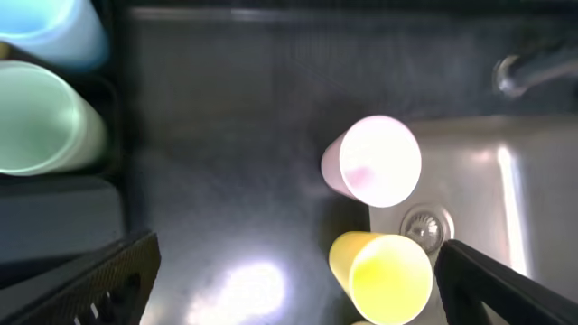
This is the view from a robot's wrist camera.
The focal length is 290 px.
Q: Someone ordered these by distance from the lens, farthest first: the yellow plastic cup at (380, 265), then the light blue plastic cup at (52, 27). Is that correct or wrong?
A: correct
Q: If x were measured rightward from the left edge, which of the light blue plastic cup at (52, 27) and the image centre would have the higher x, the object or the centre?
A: the centre
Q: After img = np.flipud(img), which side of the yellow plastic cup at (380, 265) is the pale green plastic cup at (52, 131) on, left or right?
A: left
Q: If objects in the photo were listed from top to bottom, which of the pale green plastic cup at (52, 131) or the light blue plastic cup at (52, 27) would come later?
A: the pale green plastic cup
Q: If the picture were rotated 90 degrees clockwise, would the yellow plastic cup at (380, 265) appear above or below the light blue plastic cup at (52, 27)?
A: below
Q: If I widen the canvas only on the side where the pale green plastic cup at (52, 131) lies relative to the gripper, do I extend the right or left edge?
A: left
